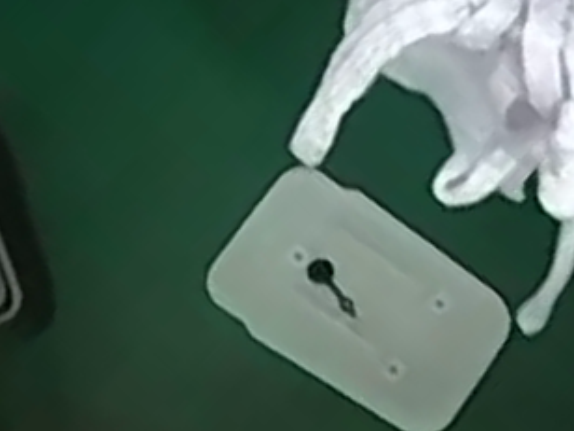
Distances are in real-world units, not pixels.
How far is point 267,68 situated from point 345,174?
0.034 meters

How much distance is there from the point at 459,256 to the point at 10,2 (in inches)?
5.26

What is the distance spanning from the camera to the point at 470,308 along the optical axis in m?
0.339

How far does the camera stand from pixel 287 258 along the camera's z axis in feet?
1.119

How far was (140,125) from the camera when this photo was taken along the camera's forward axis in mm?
350

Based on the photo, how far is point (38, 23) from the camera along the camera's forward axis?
1.151ft

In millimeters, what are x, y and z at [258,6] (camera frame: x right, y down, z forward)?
(-8, -54, 351)

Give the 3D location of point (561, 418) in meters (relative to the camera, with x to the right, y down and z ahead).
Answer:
(0.066, 0.048, 0.322)

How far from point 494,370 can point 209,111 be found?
0.322 ft

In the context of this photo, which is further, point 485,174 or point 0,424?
point 0,424

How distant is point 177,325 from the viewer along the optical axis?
1.122ft

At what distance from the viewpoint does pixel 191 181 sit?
13.70 inches

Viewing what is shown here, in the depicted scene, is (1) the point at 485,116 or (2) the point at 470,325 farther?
(2) the point at 470,325

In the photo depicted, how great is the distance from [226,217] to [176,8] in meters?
0.056

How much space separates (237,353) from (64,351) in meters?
0.043

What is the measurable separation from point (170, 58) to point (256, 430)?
98 mm

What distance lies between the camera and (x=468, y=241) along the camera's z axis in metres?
0.347

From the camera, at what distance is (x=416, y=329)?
1.105ft

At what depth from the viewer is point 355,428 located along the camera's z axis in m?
0.336

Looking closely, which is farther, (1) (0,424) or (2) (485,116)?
(1) (0,424)

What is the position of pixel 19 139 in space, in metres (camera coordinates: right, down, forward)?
(-0.069, -0.020, 0.348)
